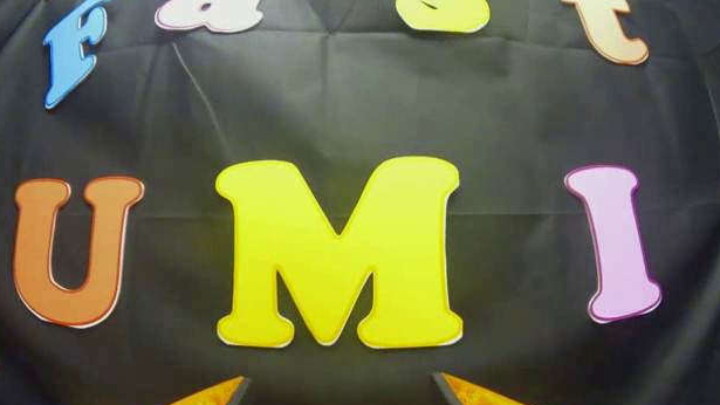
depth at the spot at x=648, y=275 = 507 mm
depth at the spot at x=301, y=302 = 484 mm
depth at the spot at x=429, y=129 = 558 mm
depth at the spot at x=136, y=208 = 517 mm
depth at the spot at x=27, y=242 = 480 mm
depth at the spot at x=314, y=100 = 563 mm
